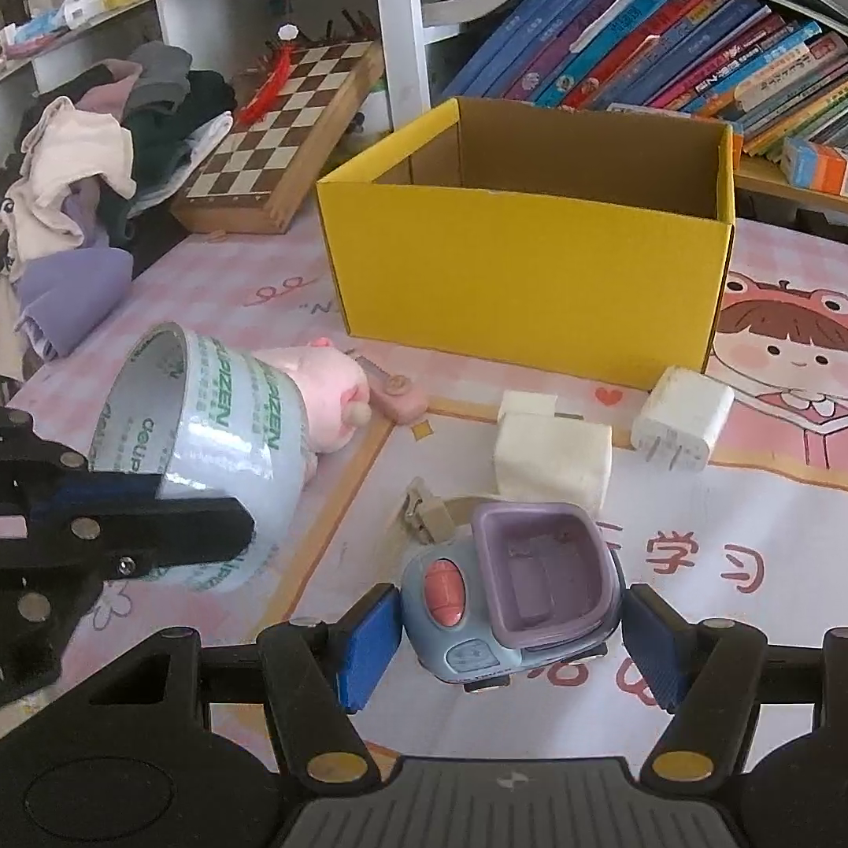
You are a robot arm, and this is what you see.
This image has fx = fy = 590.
If the photo is rotated 180 degrees, on which side of the white charger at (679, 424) does the pink plush toy appear, left or right? right
If this photo were flipped left to right, would the white charger appear to the left or right of the pink plush toy? left
